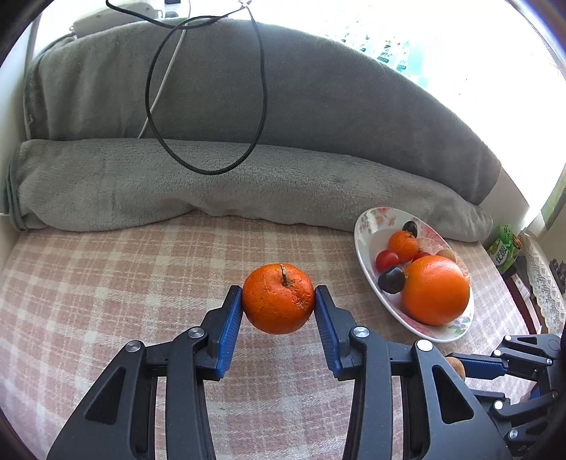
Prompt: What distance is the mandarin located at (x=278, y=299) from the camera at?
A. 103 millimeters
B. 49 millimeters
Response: A

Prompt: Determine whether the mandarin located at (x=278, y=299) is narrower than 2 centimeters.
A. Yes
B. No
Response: B

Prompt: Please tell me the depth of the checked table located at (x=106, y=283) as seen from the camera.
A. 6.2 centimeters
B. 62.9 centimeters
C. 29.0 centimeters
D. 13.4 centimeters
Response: D

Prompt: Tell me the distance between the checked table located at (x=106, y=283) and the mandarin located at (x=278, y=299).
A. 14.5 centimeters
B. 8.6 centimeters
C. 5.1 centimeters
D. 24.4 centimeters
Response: A

